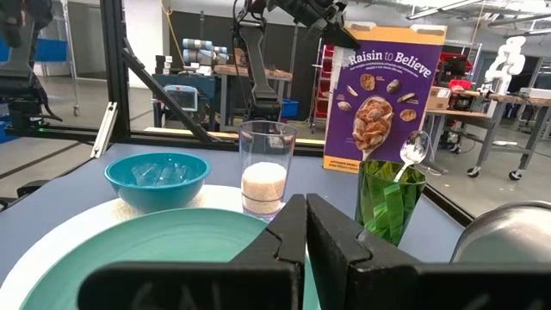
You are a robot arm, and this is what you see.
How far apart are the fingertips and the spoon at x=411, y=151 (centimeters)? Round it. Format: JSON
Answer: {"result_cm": 34}
